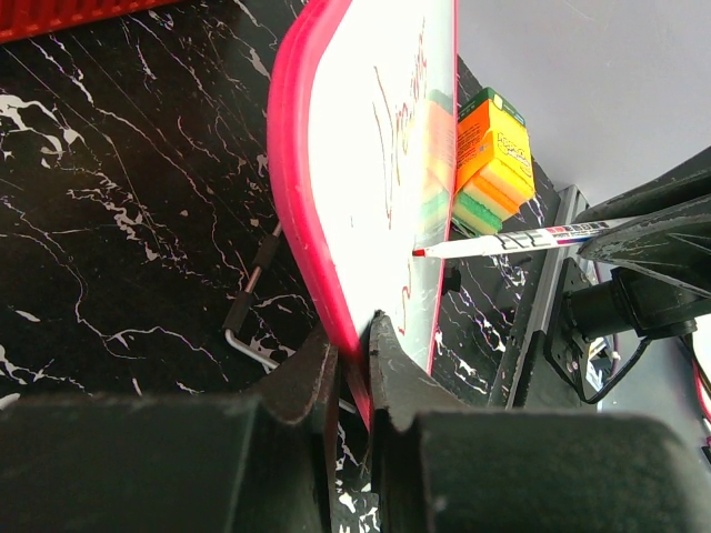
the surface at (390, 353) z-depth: 4.3 inches
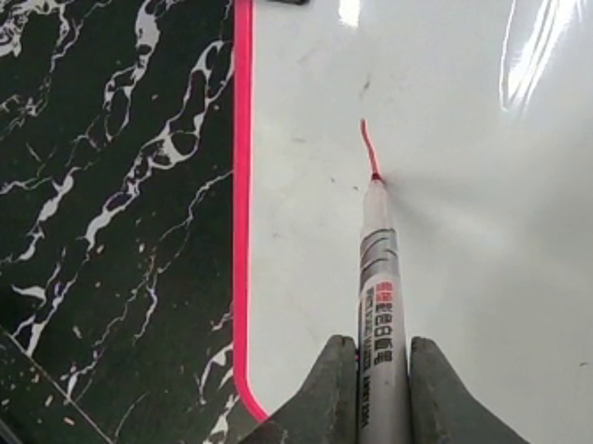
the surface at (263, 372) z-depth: 11.1 inches
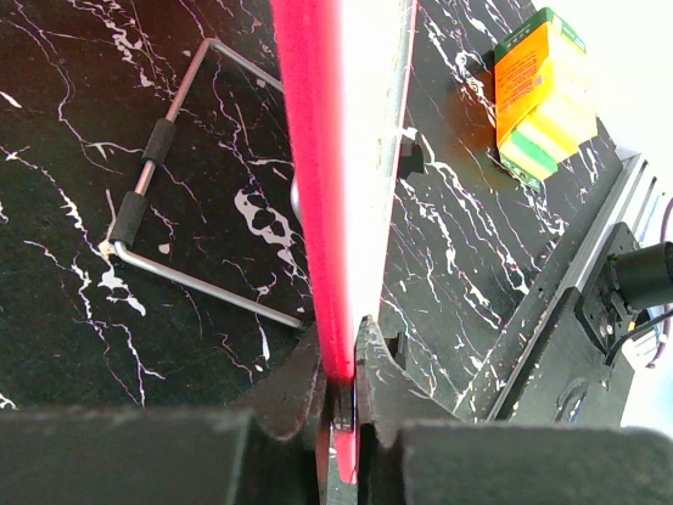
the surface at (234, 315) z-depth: 9.9 inches
